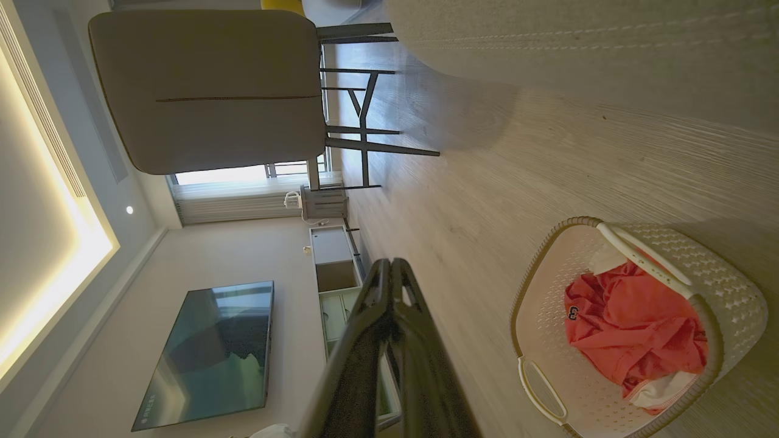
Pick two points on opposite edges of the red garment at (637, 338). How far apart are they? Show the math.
Actual size ≈ 14.3 cm
Opposite edges: (615, 268), (650, 379)
Size in the image = √((650 - 615)² + (379 - 268)²) = 116 px
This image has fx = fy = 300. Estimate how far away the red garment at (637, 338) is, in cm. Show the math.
Distance = focal length · actual size / size in the image = 300 · 14.3 / 116 = 37.0 cm
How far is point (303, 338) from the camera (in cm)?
218.2
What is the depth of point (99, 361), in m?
2.035
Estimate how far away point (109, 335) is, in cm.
223.1
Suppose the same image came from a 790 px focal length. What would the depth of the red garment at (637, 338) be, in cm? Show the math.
Distance = focal length · actual size / size in the image = 790 · 14.3 / 116 = 97.4 cm
